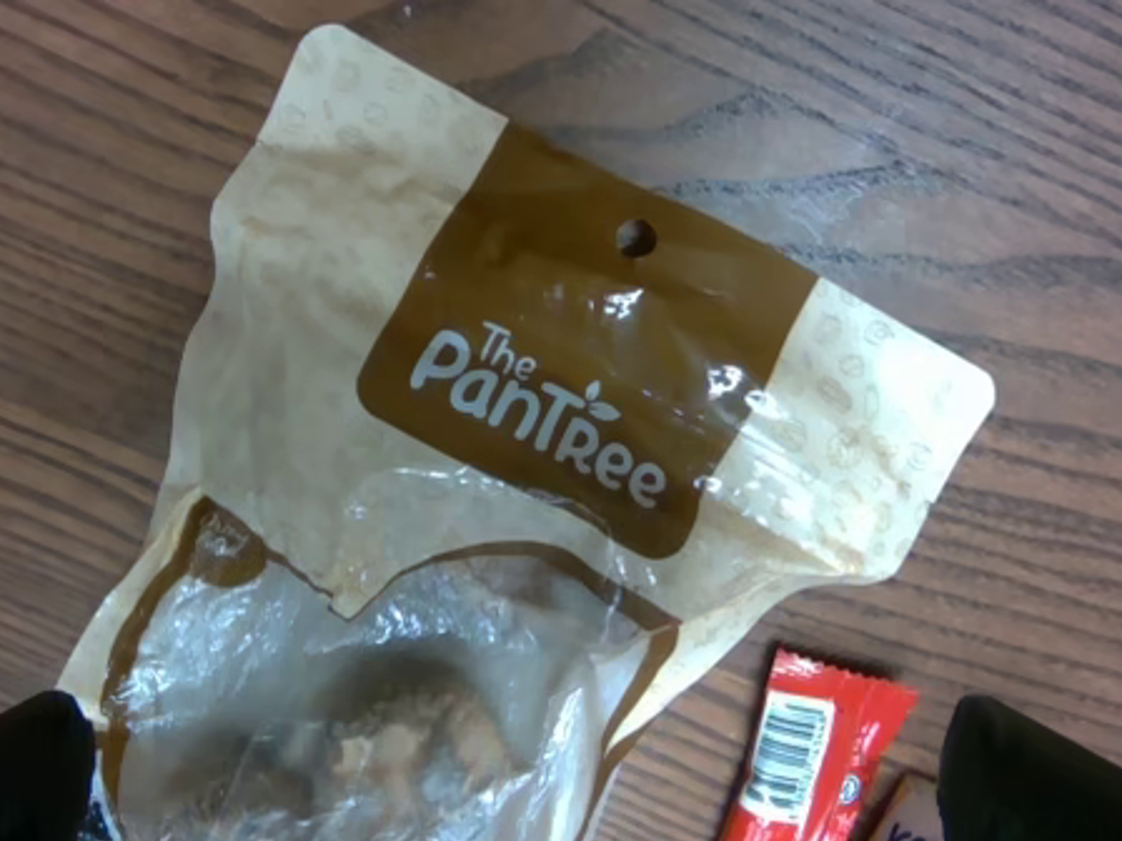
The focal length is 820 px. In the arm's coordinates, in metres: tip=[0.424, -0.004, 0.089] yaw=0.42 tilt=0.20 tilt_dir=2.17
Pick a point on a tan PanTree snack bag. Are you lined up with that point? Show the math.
Tan PanTree snack bag: pixel (557, 429)
Spot straight below the gripper: (513, 537)
Error right in the image ≈ 0.008 m
Error up in the image ≈ 0.021 m
Image right, in the arm's axes = (cos(yaw), sin(yaw)) = (cos(0.42), sin(0.42)) = (0.913, 0.408)
Image up, in the arm's axes = (-sin(yaw), cos(yaw)) = (-0.408, 0.913)
Move = error right * image right + error up * image up = 0.008 * (0.913, 0.408) + 0.021 * (-0.408, 0.913) = (-0.001, 0.022) m
Target = tip + move = (0.424, -0.004) + (-0.001, 0.022) = (0.423, 0.018) m
Distance to move = sqrt((-0.001)^2 + 0.022^2) = 0.022 m
Lined up (within 0.02 m)? 0.022 >= 0.02, so no
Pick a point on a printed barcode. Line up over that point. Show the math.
Printed barcode: pixel (795, 724)
Spot straight below the gripper: (513, 537)
Error right in the image ≈ 0.066 m
Error up in the image ≈ -0.053 m
Image right, in the arm's axes = (cos(yaw), sin(yaw)) = (cos(0.42), sin(0.42)) = (0.913, 0.408)
Image up, in the arm's axes = (-sin(yaw), cos(yaw)) = (-0.408, 0.913)
Move = error right * image right + error up * image up = 0.066 * (0.913, 0.408) + (-0.053) * (-0.408, 0.913) = (0.082, -0.021) m
Target = tip + move = (0.424, -0.004) + (0.082, -0.021) = (0.506, -0.025) m
Distance to move = sqrt(0.082^2 + (-0.021)^2) = 0.085 m
Lined up already (within 0.02 m)? 0.085 >= 0.02, so no
